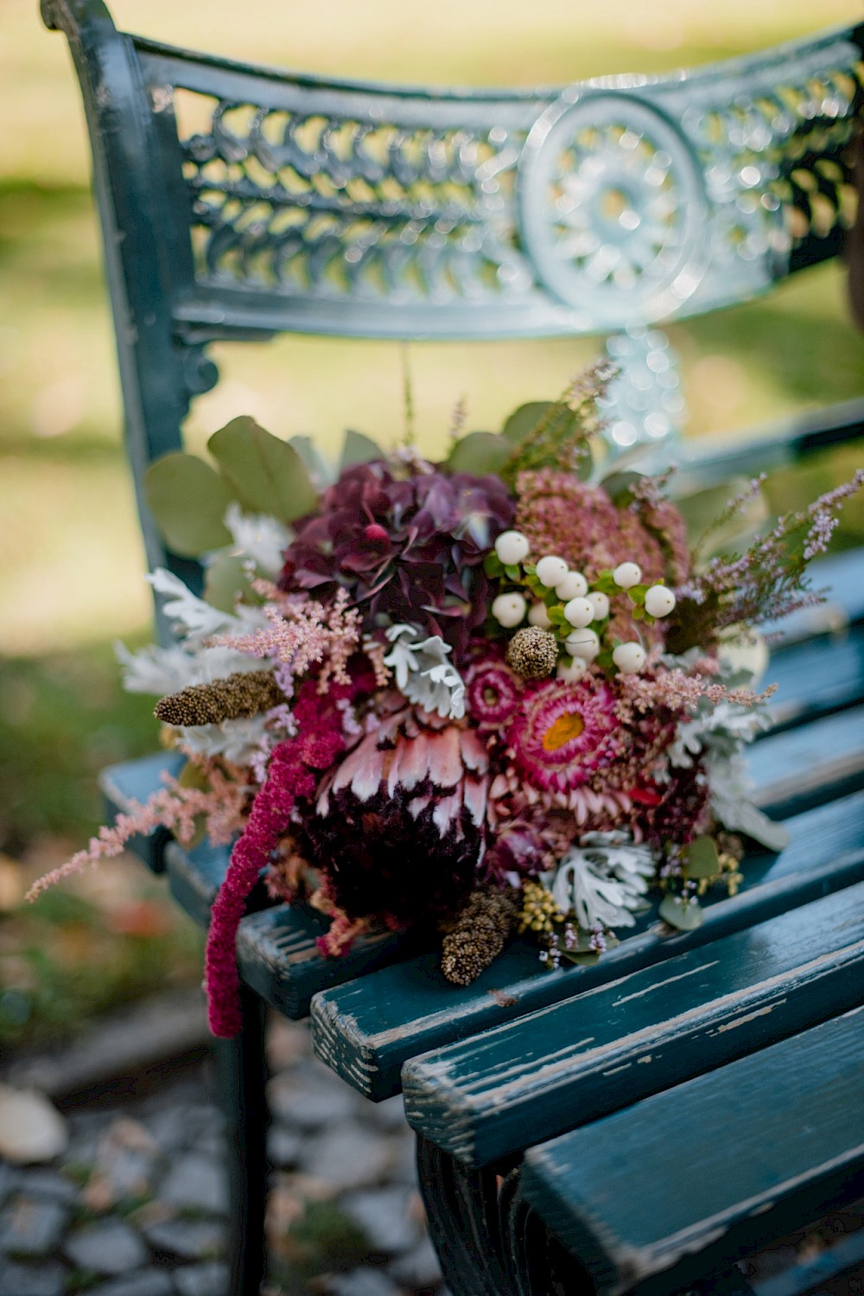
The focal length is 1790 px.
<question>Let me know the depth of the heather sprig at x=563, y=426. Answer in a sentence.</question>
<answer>Along the camera's viewing axis, the heather sprig at x=563, y=426 is 40.5 inches out.</answer>
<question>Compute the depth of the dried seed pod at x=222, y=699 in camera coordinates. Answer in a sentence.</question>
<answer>The camera's distance to the dried seed pod at x=222, y=699 comes out to 37.1 inches.</answer>
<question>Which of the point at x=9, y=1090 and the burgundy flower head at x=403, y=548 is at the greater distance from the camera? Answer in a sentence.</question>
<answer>Of the point at x=9, y=1090 and the burgundy flower head at x=403, y=548, the camera is farther from the point at x=9, y=1090.</answer>
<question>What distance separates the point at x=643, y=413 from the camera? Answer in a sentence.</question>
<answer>The picture puts the point at x=643, y=413 at a depth of 58.2 inches.</answer>
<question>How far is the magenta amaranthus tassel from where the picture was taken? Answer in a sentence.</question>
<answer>Measured from the camera, the magenta amaranthus tassel is 37.4 inches away.</answer>
